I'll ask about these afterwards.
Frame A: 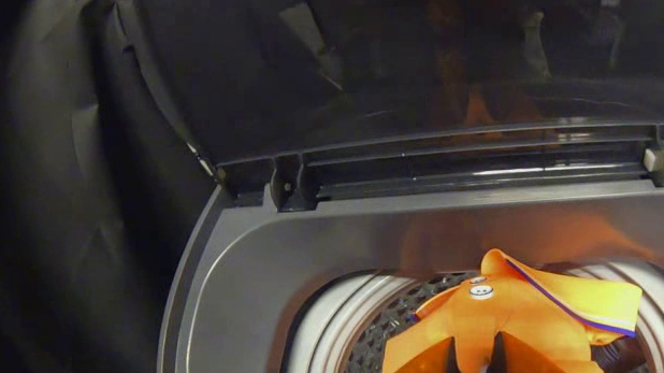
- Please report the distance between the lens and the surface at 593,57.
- 12.1cm
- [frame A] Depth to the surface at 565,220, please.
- 15.2cm
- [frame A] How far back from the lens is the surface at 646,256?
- 14.4cm
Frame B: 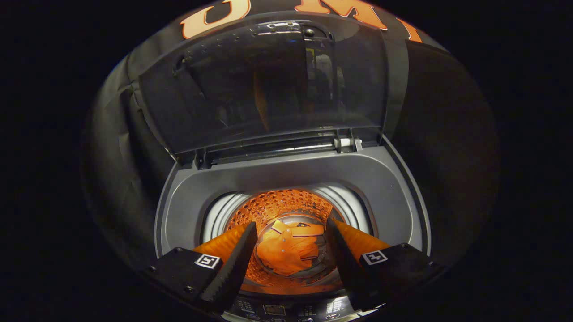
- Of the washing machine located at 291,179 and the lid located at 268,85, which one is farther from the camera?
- The washing machine
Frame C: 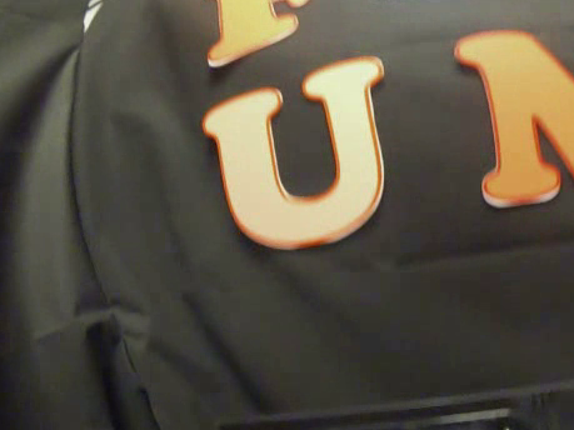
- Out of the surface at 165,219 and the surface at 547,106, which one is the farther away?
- The surface at 165,219
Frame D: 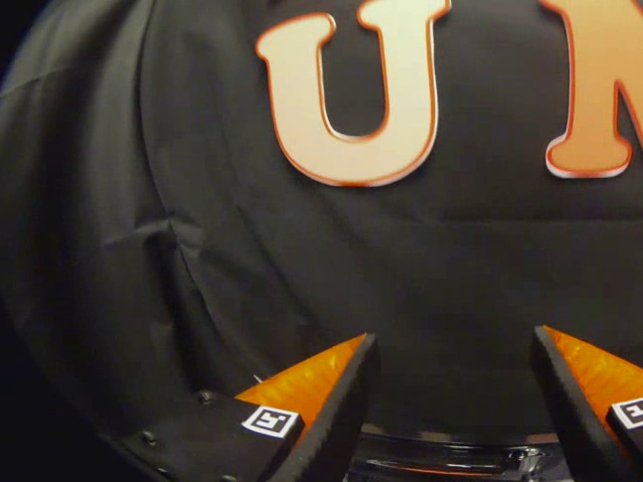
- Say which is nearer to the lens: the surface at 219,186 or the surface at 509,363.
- The surface at 509,363
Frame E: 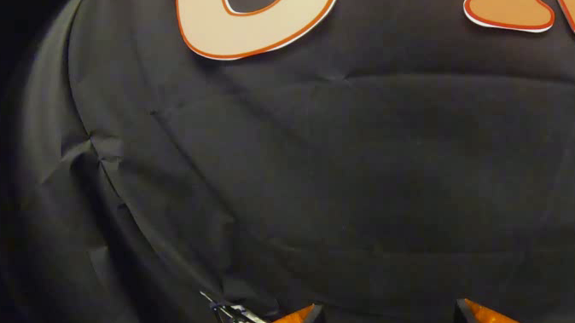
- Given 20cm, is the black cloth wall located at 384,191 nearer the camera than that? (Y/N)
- N
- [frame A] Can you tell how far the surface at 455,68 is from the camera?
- 15.9cm
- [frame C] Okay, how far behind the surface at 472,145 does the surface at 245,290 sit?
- 16.7cm
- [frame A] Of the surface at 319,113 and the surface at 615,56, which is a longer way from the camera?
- The surface at 319,113
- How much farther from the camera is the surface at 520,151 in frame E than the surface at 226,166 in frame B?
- 5.7cm
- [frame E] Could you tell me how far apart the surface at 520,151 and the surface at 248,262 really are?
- 59.4cm
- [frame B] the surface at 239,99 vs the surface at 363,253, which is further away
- The surface at 239,99
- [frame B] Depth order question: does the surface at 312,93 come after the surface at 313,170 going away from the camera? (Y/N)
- N
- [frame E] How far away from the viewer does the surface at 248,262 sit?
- 59.7cm
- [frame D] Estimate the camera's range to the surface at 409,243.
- 47.3cm
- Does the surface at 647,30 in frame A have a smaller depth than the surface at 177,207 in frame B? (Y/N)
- Y
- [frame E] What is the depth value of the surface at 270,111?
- 39.0cm
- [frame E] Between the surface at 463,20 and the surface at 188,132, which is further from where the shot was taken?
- The surface at 188,132
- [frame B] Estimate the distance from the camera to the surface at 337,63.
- 12.5cm
